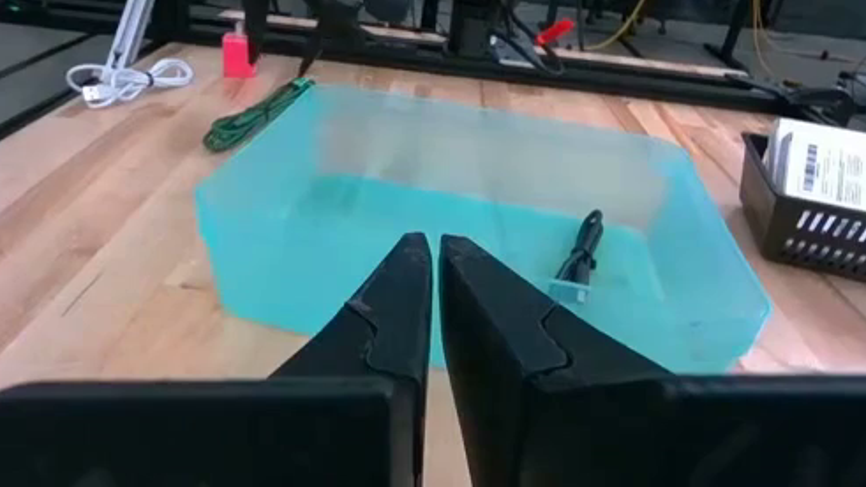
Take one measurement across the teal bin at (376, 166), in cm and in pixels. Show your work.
Physical size ≈ 25.2 cm
Edges: (196, 197), (741, 253)
Size in pixels = √((741 − 196)² + (253 − 197)²) = 548 px
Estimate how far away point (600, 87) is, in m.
0.67
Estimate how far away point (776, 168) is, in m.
0.40
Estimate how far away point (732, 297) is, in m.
0.25
